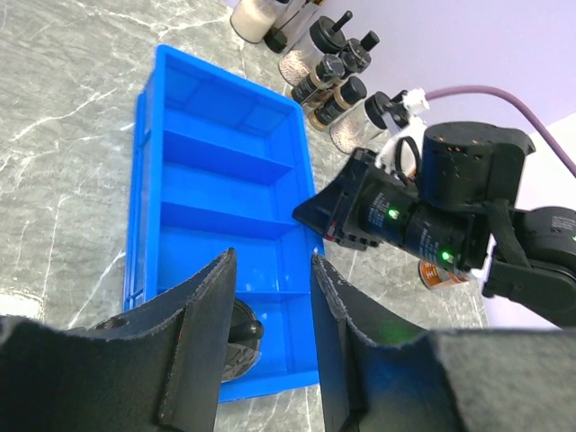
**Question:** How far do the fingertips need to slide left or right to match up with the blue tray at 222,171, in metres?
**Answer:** 0.079 to the left

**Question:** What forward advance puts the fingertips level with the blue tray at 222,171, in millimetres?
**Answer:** 250

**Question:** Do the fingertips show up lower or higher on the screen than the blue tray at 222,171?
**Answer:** lower

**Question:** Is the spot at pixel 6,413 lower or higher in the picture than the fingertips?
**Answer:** lower

